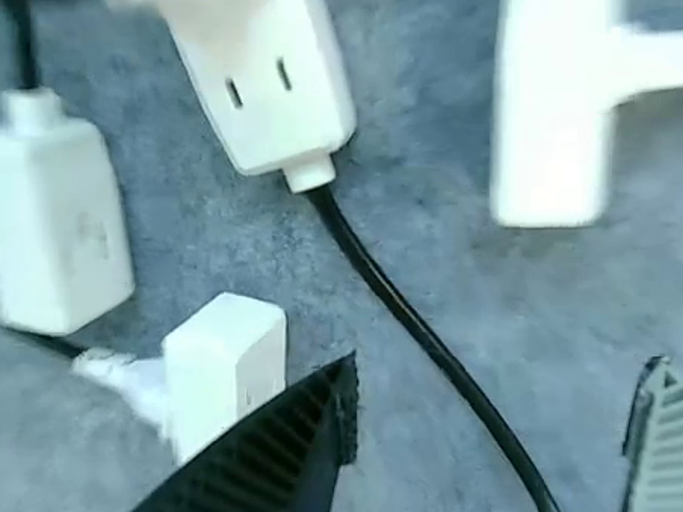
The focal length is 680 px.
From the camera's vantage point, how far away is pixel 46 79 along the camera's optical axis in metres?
0.180

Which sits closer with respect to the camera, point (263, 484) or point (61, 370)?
point (263, 484)

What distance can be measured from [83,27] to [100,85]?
1.3 cm

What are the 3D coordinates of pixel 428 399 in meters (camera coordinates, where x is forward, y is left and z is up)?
(0.194, -0.025, -0.041)

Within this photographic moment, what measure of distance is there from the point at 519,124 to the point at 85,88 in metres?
0.109

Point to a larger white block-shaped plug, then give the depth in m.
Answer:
[44, 224], 0.163 m

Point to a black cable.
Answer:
(440, 360)

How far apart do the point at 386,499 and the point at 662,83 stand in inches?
5.67

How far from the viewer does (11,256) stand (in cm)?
16.9

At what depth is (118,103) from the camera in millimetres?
178

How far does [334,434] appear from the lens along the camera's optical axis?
0.119 meters

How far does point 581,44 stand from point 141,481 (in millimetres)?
189

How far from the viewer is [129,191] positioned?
187 millimetres

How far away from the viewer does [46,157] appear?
162mm

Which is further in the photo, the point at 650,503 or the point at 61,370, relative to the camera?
the point at 61,370

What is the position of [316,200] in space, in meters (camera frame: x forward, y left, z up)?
(0.173, 0.006, 0.014)

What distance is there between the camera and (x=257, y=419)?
0.111 m

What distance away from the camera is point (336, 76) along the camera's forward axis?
0.156 m

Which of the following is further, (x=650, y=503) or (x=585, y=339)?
(x=585, y=339)
